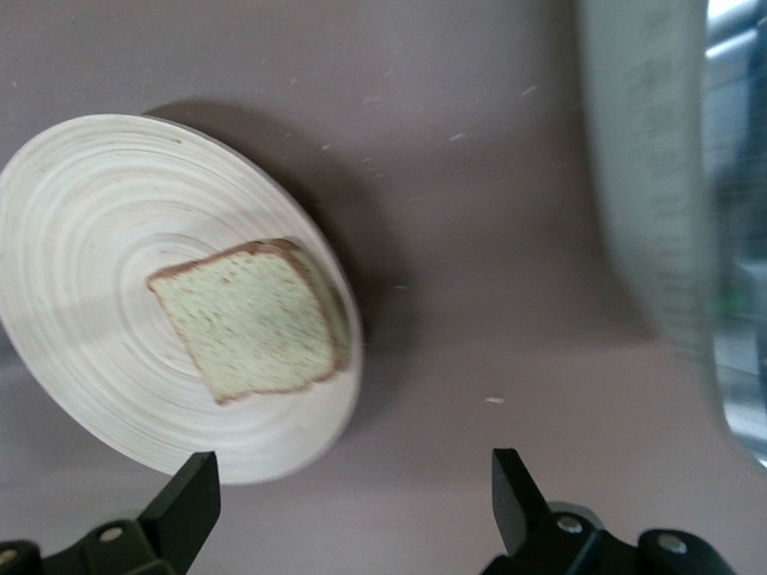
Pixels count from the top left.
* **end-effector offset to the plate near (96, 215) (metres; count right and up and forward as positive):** (-0.20, 0.09, 0.19)
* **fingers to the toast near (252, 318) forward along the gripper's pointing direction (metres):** 0.19
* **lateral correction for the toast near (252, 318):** left
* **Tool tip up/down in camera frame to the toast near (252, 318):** up
